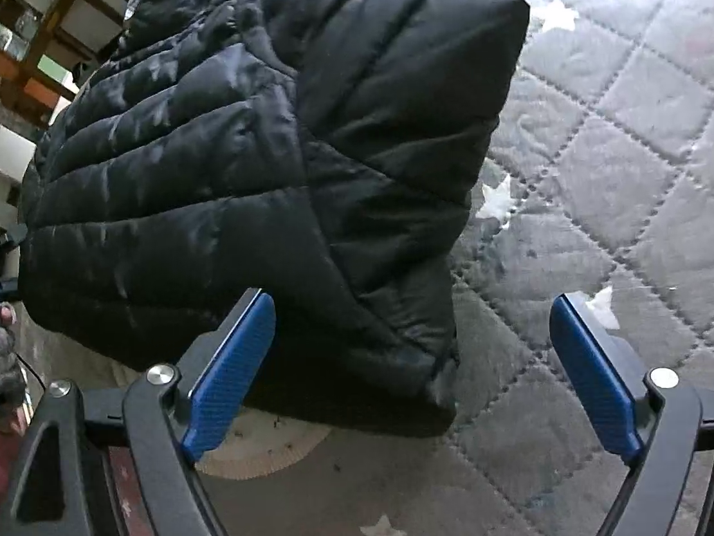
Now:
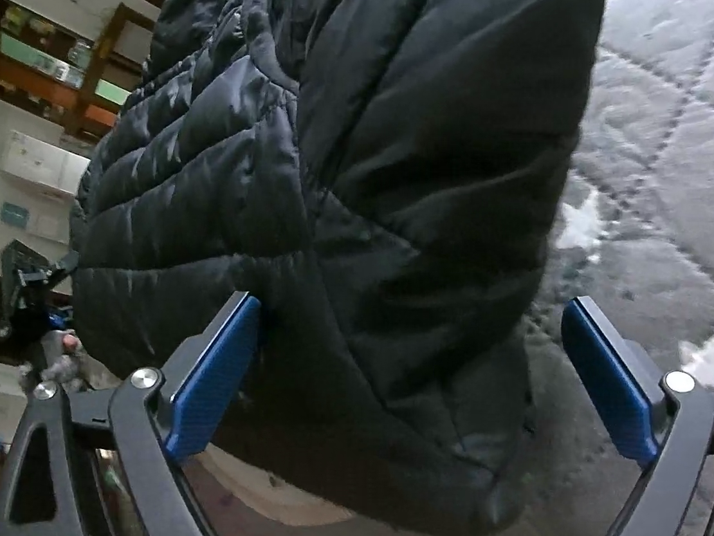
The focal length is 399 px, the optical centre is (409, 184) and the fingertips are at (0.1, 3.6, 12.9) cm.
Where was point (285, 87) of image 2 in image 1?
[280, 71]
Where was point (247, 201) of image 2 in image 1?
[241, 154]
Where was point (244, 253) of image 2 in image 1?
[231, 195]
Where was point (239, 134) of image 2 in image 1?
[234, 104]
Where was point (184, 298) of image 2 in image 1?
[169, 240]
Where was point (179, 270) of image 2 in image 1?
[164, 216]
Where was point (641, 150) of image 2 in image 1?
[547, 149]
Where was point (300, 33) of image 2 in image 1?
[298, 30]
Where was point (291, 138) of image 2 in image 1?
[288, 107]
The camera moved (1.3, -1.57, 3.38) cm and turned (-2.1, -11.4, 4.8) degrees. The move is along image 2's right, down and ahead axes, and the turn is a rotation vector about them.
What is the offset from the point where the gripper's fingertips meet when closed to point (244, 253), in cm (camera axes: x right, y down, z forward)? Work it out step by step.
Match in image 1: (231, 195)
Lens distortion: small
Corrected for the turn = (231, 195) rotated by (2.1, 11.4, -4.8) degrees = (320, 191)
Disparity in x = 320 - 244 = 76 px
Pixels from centre = 320 - 409 = -89 px
Depth = (focal length · move right - pixels from centre · move ahead) / disparity = (399 · 1.3 - (-89) · 3.38) / 76 = (518.7 - (-300.82)) / 76 = 819.52 / 76 = 10.8 cm
Right of the camera ≈ -4.8 cm
Down from the camera ≈ 2.0 cm
Offset = (right, down, depth) - fingertips = (-4.8, 2.0, 10.8) - (0.1, 3.6, 12.9) = (-4.9, -1.6, -2.1) cm
Between the fingers? no
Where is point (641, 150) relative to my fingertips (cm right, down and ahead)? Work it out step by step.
Match in image 1: (547, 149)
Lens distortion: large, but it has little effect on this depth
Corrected for the turn = (547, 149) rotated by (2.1, 11.4, -4.8) degrees = (640, 114)
Disparity in y = 114 - 150 = -36 px
Pixels from centre = 114 - 184 = -70 px
Depth = (focal length · move down - pixels from centre · move ahead) / disparity = (399 · (-1.57) - (-70) · 3.38) / (-36) = (-626.43 - (-236.6)) / (-36) = -389.83 / (-36) = 10.8 cm
Right of the camera ≈ 7.2 cm
Down from the camera ≈ -1.0 cm
Offset = (right, down, depth) - fingertips = (7.2, -1.0, 10.8) - (0.1, 3.6, 12.9) = (7.1, -4.6, -2.1) cm
Between the fingers? no
